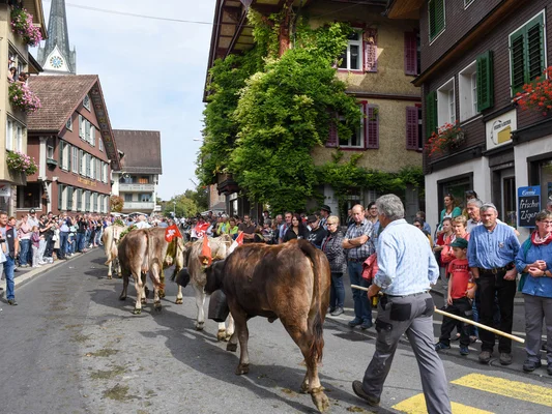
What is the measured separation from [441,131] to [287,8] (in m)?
8.91

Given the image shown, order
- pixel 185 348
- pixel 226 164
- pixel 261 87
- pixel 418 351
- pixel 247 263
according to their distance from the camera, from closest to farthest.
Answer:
pixel 418 351, pixel 247 263, pixel 185 348, pixel 261 87, pixel 226 164

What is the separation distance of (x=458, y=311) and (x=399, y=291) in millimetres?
2793

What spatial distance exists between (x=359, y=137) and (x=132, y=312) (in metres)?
14.8

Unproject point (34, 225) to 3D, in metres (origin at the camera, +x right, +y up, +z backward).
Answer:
(-8.51, -0.64, -17.29)

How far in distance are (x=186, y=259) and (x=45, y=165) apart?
23918mm

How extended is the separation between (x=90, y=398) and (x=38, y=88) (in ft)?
116

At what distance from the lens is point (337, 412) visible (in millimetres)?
4477

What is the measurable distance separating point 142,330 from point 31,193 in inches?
1007

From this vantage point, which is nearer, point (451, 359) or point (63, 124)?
point (451, 359)

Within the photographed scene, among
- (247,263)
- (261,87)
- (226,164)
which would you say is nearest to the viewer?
(247,263)

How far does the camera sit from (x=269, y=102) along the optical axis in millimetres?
19280

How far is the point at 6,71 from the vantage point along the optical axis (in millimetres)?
20876

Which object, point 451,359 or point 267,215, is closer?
point 451,359

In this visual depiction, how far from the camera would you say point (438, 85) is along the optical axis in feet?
55.5

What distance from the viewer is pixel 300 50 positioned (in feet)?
65.7

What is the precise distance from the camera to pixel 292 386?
205 inches

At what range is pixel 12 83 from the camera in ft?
70.6

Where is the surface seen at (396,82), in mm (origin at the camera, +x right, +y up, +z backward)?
(5309, 5517, -21887)

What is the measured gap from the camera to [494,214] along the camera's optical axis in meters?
6.37

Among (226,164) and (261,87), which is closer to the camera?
(261,87)

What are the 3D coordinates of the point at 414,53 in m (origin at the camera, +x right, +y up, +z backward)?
(6.17, 6.84, -22.04)

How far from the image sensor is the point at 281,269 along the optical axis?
504cm
